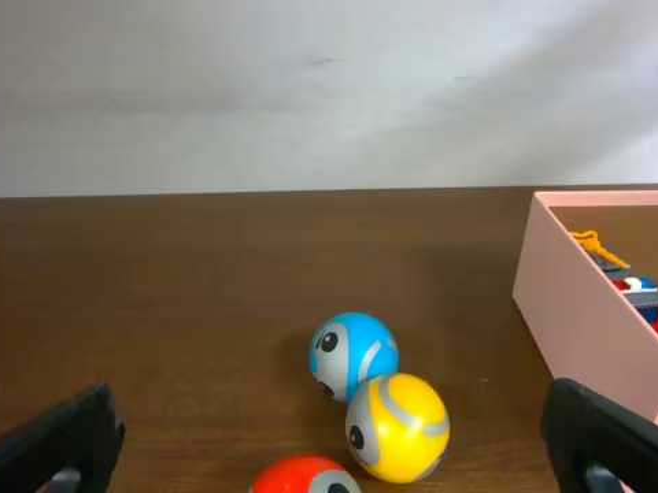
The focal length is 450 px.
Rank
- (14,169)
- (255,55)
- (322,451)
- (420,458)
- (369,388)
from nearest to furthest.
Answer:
(420,458) → (369,388) → (322,451) → (255,55) → (14,169)

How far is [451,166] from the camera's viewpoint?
60.9 centimetres

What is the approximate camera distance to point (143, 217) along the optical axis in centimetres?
57.7

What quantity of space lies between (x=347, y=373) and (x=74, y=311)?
0.919 feet

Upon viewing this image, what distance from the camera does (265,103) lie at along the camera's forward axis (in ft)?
1.884

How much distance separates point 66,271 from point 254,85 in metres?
0.308

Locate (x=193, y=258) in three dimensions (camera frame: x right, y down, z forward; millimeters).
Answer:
(-145, 13, 483)

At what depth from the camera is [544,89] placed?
1.828ft

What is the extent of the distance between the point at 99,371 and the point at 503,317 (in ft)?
1.082

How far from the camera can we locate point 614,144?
589 millimetres

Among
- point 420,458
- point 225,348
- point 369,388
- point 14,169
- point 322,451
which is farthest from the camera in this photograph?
point 14,169

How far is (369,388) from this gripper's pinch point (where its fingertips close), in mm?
164

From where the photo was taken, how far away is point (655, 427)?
0.069 m

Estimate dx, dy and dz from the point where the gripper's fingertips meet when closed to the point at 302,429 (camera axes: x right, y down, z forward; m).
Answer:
(-0.018, 0.085, 0.194)

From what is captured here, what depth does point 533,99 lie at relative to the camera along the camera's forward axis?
1.848 ft

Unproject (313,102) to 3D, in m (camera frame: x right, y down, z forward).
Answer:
(-0.020, -0.186, 0.573)

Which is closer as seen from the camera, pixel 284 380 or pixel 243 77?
pixel 284 380

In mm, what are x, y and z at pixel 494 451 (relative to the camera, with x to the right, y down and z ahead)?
(101, 125, 268)

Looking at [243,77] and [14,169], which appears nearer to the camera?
[243,77]

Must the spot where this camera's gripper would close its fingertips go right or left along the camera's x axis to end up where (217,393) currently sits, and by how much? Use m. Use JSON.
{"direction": "left", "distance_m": 0.080}

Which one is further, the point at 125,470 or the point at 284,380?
the point at 284,380

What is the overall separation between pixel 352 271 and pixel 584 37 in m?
0.406

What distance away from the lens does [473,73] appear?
1.806 ft

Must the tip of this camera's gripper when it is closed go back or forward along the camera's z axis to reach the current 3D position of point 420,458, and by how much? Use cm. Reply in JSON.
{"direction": "forward", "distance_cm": 13.1}

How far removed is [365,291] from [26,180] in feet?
1.745

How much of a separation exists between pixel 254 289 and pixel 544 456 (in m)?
0.273

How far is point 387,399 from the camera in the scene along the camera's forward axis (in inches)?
9.41
